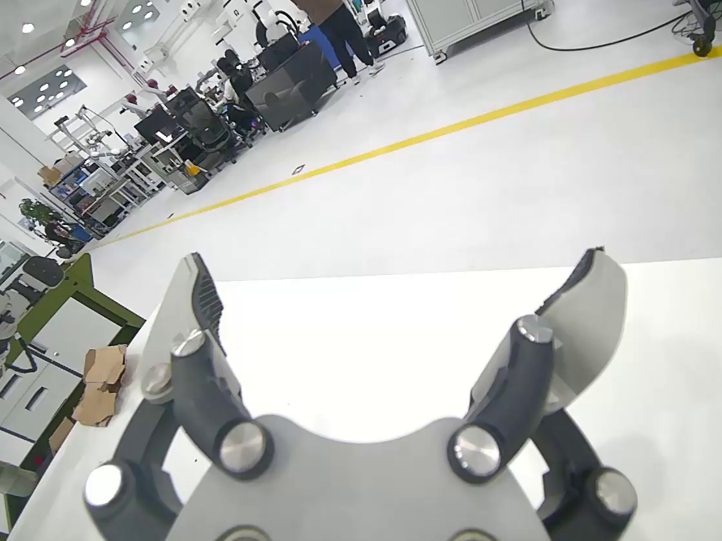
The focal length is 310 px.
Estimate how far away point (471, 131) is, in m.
1.734
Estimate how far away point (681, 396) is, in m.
0.186
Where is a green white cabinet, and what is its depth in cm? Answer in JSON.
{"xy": [84, 320], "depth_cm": 102.5}
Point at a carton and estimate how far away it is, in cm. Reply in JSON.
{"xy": [100, 386], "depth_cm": 54.3}
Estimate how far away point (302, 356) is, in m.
0.392
